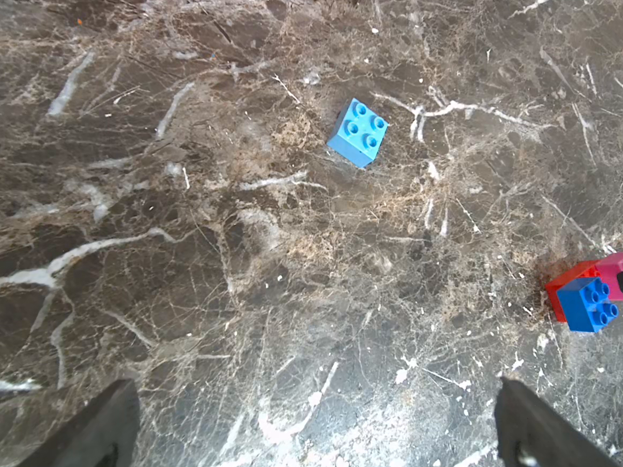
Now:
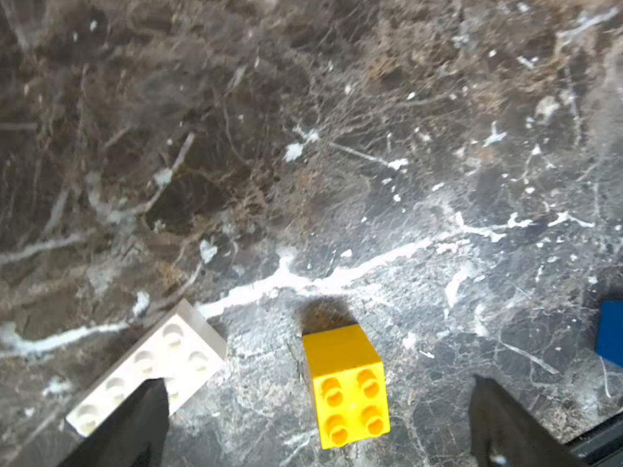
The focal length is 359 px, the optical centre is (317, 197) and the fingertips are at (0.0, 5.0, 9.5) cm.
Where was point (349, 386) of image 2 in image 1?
out of view
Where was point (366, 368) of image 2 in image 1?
out of view
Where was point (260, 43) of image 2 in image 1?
[381, 293]
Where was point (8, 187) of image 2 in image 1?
[198, 412]
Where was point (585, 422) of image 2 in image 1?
out of view
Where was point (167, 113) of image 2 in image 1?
[321, 345]
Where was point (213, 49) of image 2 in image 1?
[353, 297]
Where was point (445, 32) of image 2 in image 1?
[483, 290]
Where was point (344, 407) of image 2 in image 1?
out of view
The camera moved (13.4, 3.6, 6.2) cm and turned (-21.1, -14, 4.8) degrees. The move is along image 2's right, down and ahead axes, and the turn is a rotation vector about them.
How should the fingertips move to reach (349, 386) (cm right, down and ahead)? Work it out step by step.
Match in image 1: out of view, so can't triangulate
Depth by eye ≈ 15.6 cm
Right of the camera ≈ 1.4 cm
Down from the camera ≈ 7.7 cm
From the fingertips = (right, down, depth) - fingertips = (1.4, 7.7, 15.6) - (0.0, 5.0, 9.5) = (1.4, 2.7, 6.1) cm
If I closed now, would that point be between the fingertips? no
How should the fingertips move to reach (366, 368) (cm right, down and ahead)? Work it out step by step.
Match in image 1: out of view, so can't triangulate
Depth by eye ≈ 15.8 cm
Right of the camera ≈ 2.1 cm
Down from the camera ≈ 7.1 cm
From the fingertips = (right, down, depth) - fingertips = (2.1, 7.1, 15.8) - (0.0, 5.0, 9.5) = (2.1, 2.1, 6.3) cm
If I closed now, would that point be between the fingertips? no
